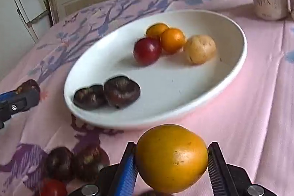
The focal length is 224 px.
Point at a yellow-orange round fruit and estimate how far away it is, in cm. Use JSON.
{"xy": [171, 158], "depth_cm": 9.8}
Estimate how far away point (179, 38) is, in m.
0.313
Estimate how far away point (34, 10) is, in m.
1.294
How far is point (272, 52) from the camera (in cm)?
28.1
